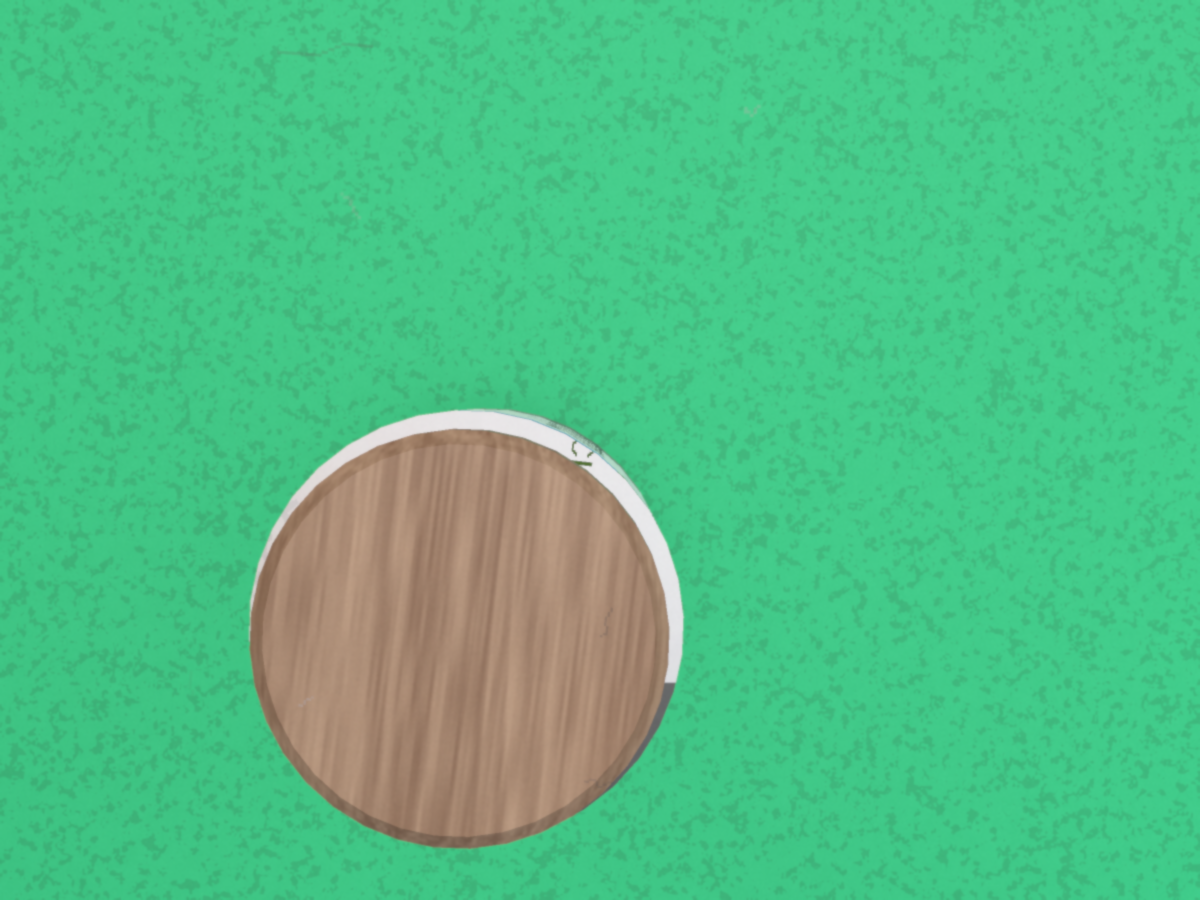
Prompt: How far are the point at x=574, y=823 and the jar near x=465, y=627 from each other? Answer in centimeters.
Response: 12.3cm

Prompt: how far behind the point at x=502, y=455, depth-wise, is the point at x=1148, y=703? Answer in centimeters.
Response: 11.4cm

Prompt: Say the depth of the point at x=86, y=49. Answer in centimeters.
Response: 45.4cm

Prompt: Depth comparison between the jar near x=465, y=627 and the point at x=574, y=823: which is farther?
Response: the point at x=574, y=823

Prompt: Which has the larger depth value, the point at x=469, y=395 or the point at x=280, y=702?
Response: the point at x=469, y=395

